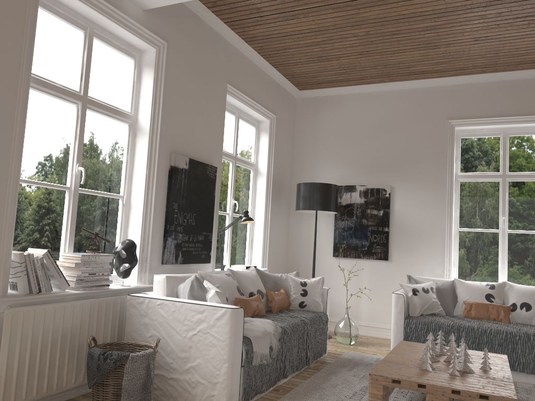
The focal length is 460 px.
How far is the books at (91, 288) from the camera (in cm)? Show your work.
Opposite edges: (68, 289), (109, 287)
Real span ≈ 27.5 cm
Span in pixels = √((109 - 68)² + (289 - 287)²) = 41 px
Distance from the camera = focal length · real span / span in pixels = 460 · 27.5 / 41 = 308.5 cm
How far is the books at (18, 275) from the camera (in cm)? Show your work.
Opposite edges: (18, 251), (18, 294)
Real span ≈ 24.3 cm
Span in pixels = 294 - 251 = 43 px
Distance from the camera = focal length · real span / span in pixels = 460 · 24.3 / 43 = 260.0 cm
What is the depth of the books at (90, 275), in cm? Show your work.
Opposite edges: (64, 275), (110, 275)
Real span ≈ 30.5 cm
Span in pixels = 110 - 64 = 46 px
Distance from the camera = focal length · real span / span in pixels = 460 · 30.5 / 46 = 305.0 cm
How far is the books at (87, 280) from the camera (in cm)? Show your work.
Opposite edges: (67, 280), (109, 279)
Real span ≈ 28.3 cm
Span in pixels = √((109 - 67)² + (280 - 279)²) = 42 px
Distance from the camera = focal length · real span / span in pixels = 460 · 28.3 / 42 = 310.0 cm
